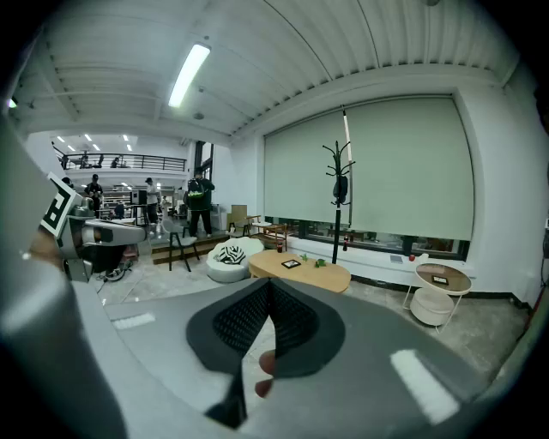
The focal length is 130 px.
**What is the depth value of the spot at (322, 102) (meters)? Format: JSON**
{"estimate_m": 1.47}

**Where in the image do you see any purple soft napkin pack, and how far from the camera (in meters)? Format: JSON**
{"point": null, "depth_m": null}

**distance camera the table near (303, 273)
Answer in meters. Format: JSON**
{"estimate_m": 0.99}

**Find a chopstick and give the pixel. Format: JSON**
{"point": null}

